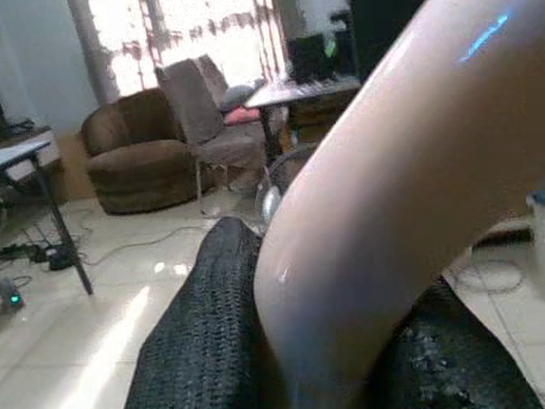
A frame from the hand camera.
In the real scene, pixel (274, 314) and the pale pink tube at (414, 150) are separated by 3 cm, point to point.
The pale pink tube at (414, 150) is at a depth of 6 cm.
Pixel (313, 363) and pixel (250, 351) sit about 1 cm from each other.
